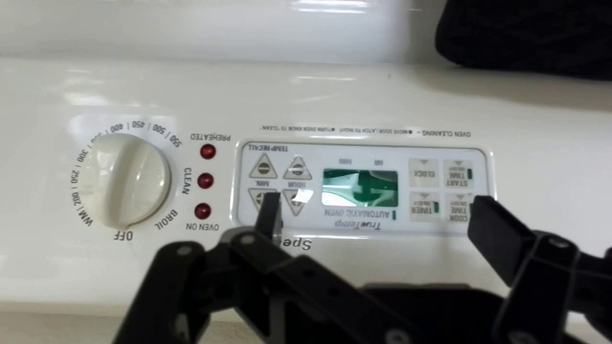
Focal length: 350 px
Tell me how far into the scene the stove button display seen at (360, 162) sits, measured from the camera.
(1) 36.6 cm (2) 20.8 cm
2
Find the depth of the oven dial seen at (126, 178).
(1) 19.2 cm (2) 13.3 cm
1
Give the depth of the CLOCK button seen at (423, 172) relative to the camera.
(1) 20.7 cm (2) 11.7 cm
1
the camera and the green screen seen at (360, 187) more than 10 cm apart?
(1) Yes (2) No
1
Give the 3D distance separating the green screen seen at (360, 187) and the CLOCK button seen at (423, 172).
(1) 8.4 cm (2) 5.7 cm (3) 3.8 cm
3
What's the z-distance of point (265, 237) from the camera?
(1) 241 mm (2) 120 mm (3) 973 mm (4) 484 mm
2
